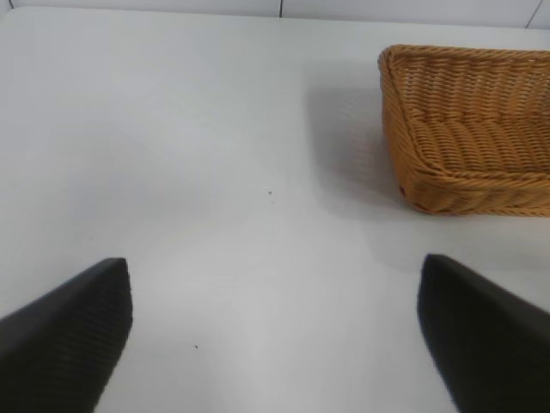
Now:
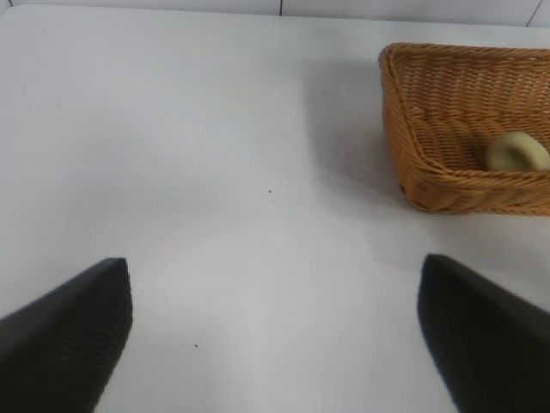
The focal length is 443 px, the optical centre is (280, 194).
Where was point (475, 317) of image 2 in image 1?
on the gripper
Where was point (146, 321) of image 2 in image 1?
[146, 322]
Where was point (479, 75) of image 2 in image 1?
[479, 77]
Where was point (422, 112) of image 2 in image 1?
[421, 113]
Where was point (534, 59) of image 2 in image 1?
[534, 61]
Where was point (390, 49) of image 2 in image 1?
[390, 51]
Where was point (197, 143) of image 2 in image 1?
[197, 144]
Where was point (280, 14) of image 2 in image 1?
[280, 16]
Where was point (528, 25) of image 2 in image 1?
[527, 26]
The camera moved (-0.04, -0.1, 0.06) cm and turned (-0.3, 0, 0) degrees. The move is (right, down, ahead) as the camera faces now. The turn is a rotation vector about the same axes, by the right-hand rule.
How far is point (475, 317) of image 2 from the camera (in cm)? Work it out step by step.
Same point in image 1: it moves with the camera, so can't triangulate
Depth: about 9.5 cm
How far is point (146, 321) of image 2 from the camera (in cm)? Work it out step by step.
Same point in image 1: (146, 322)
Lens distortion: small
Corrected for the turn = (146, 322) rotated by (0.3, 0, 0) degrees = (146, 319)
Parallax in y = 319 - 321 = -2 px, too small to triangulate
Depth: about 35.0 cm
